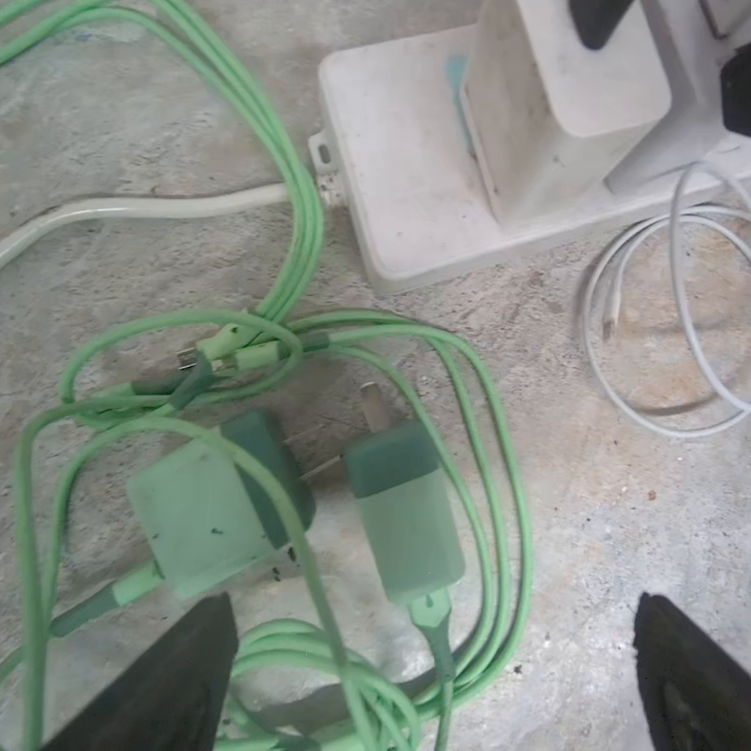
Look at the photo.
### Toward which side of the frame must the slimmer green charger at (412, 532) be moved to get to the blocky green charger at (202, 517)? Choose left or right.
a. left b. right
a

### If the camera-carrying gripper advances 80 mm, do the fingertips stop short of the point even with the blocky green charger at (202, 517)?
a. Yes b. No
b

